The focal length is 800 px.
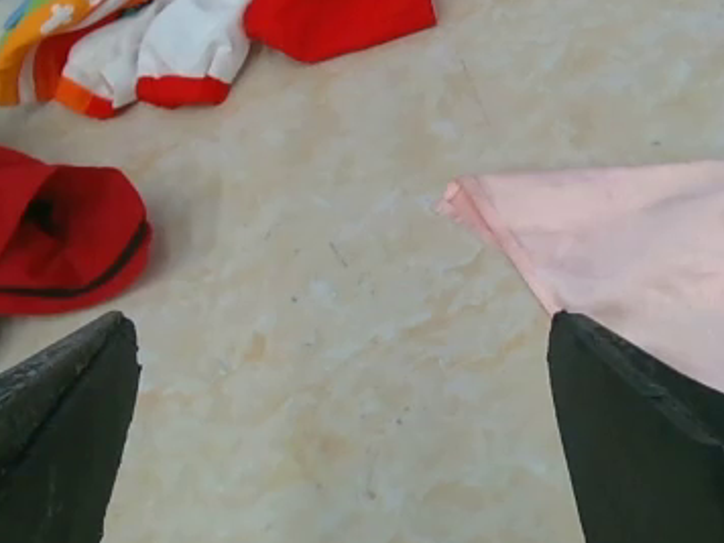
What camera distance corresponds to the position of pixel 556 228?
0.452m

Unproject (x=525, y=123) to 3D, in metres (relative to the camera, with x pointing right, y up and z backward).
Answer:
(0.105, 0.096, -0.505)

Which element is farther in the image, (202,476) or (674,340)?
(202,476)

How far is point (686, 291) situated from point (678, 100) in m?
0.140

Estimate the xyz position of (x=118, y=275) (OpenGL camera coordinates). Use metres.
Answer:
(-0.164, -0.002, -0.542)

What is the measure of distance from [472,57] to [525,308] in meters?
0.201

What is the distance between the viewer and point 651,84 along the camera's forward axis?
1.594 ft

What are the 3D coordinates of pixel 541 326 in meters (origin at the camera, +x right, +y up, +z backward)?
(0.097, -0.029, -0.434)

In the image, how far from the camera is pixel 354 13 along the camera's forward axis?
591mm

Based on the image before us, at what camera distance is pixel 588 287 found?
0.424 m

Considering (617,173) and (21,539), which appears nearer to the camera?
(21,539)

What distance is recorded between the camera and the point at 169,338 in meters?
0.520

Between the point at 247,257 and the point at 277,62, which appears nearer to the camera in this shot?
the point at 247,257

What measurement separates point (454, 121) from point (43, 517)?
455 millimetres

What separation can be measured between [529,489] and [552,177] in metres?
0.177

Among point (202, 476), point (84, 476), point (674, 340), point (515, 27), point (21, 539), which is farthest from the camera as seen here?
point (515, 27)

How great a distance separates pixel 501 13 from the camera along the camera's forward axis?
0.562m

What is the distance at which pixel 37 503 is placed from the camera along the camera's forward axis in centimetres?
10.2

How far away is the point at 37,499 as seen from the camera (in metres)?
0.102

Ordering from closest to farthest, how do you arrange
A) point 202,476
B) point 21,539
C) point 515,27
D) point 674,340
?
point 21,539 < point 674,340 < point 202,476 < point 515,27

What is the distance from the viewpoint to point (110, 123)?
25.73 inches

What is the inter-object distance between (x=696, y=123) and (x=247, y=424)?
0.316m

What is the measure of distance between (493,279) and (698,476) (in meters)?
0.373
